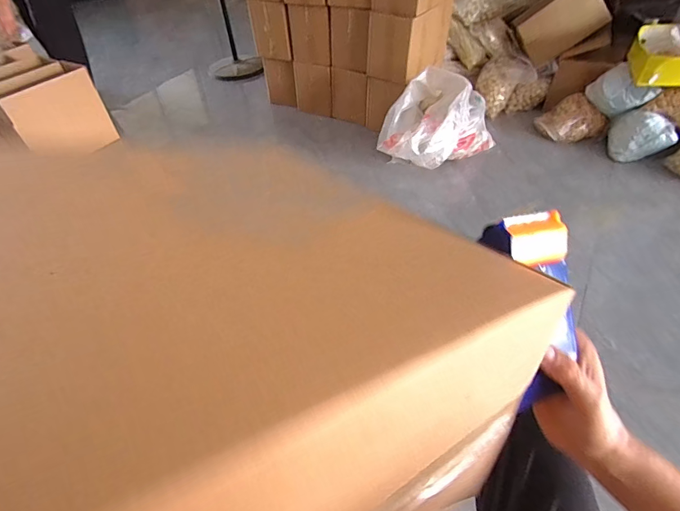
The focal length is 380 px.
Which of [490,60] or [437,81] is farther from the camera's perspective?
[490,60]

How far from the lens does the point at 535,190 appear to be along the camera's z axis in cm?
163.7

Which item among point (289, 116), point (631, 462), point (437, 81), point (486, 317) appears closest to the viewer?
point (631, 462)

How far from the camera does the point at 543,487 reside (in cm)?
44.9

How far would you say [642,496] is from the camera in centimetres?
28.8

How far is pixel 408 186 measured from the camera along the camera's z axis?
1572mm

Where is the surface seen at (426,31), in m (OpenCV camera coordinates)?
(0.360, -0.935, 1.641)

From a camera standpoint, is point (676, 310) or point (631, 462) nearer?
point (631, 462)

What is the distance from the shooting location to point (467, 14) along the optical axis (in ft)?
6.274

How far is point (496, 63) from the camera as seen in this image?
1918 millimetres

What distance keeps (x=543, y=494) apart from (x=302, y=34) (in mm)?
1892

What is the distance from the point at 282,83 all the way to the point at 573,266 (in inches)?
61.23

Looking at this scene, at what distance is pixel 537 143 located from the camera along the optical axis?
1.715m

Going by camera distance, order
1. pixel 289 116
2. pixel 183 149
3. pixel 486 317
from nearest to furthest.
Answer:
pixel 486 317, pixel 183 149, pixel 289 116

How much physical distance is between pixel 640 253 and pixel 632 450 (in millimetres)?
1300

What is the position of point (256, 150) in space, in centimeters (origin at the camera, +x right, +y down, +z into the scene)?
(-38.0, -46.8, 170.4)

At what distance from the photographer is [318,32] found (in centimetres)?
173.2

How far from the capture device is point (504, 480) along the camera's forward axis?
0.467 meters

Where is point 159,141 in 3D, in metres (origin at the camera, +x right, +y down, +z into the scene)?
(-0.873, -0.547, 1.816)

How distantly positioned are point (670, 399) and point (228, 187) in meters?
1.526

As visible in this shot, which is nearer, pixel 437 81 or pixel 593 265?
pixel 593 265

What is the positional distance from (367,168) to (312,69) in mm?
612

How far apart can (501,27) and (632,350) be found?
161.6 centimetres
